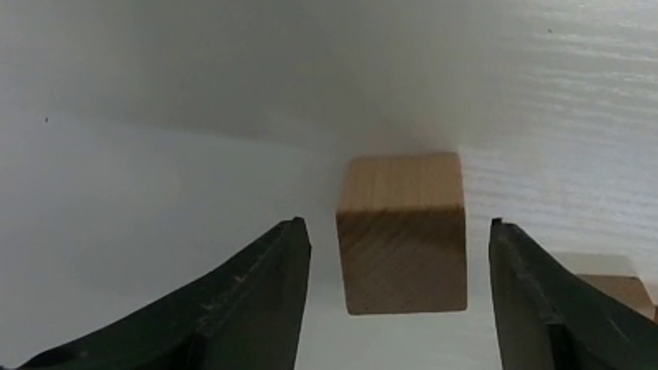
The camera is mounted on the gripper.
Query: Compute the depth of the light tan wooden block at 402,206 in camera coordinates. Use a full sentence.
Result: The depth of the light tan wooden block at 402,206 is 14.7 centimeters.
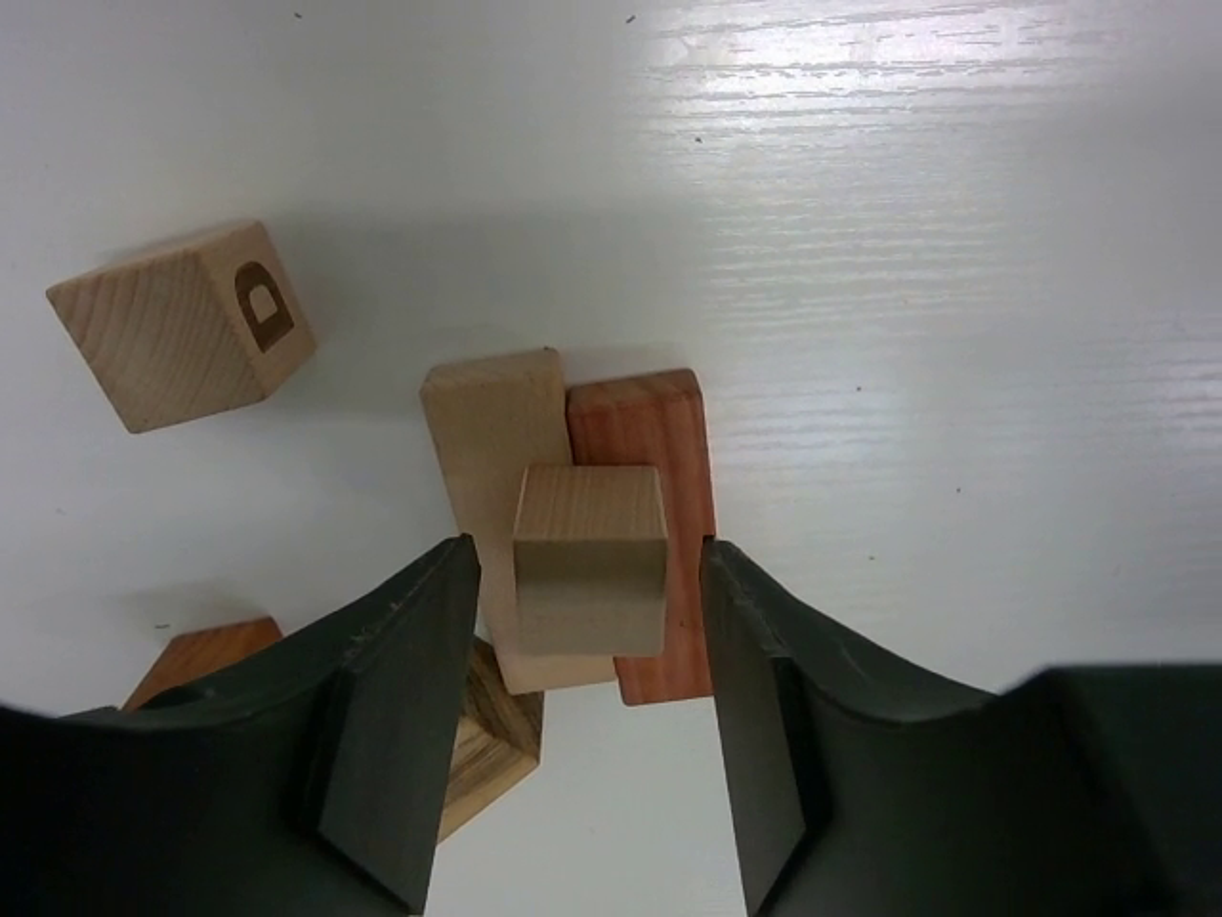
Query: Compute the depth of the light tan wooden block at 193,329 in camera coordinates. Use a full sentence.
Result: The depth of the light tan wooden block at 193,329 is 13.5 centimeters.
